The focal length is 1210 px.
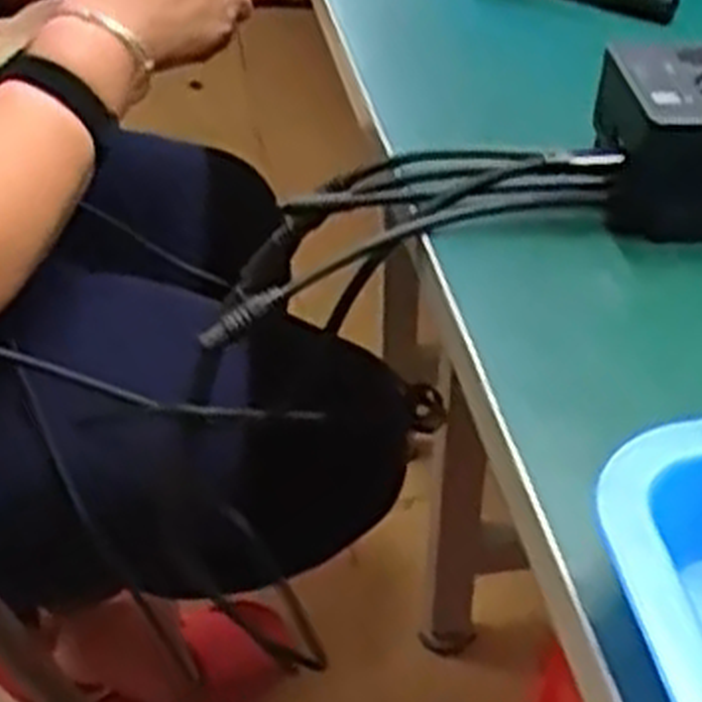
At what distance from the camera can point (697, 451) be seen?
0.985 feet

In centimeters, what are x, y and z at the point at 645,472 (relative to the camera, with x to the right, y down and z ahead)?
(7.2, 3.0, 29.3)

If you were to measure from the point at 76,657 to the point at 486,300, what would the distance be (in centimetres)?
81.0

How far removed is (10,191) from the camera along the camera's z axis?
630 mm

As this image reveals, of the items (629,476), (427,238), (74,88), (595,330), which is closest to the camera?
(629,476)

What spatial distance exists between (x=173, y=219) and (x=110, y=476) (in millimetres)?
276

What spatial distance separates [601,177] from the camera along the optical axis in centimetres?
45.7

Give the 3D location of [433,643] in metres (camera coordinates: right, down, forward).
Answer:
(0.088, 0.312, 1.279)

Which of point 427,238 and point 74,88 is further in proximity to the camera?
point 74,88

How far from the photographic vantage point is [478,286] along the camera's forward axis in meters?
0.427

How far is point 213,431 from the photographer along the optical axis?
0.579m

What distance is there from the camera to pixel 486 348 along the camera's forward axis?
15.25 inches

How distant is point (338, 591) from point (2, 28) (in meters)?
0.797

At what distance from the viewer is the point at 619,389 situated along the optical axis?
386 millimetres

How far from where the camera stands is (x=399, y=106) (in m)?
1.177

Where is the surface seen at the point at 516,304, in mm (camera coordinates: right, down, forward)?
(57, -16, 419)

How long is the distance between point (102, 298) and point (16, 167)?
19.0 centimetres

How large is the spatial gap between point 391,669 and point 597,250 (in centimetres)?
92.1

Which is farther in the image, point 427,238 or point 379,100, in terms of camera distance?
point 379,100

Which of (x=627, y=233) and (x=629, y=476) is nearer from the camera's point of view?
(x=629, y=476)

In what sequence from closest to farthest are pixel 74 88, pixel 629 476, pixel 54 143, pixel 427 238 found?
1. pixel 629 476
2. pixel 427 238
3. pixel 54 143
4. pixel 74 88

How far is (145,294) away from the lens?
0.871 meters

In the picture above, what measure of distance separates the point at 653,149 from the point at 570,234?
0.044 m
